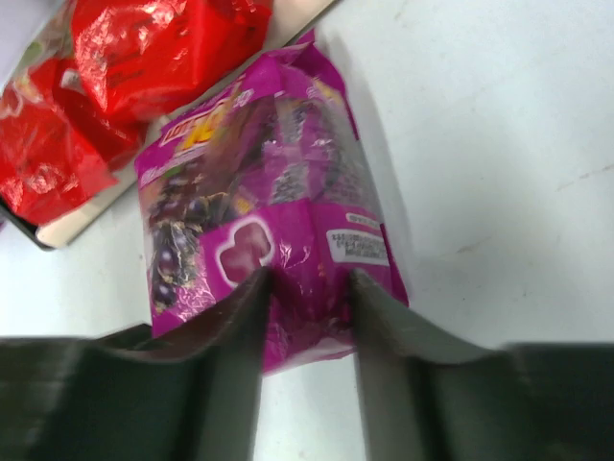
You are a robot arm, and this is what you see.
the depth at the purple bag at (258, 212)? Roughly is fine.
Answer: 15cm
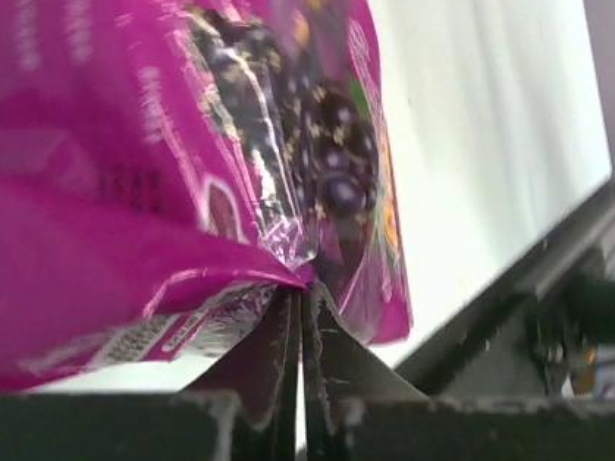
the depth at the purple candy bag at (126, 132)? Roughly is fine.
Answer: 11cm
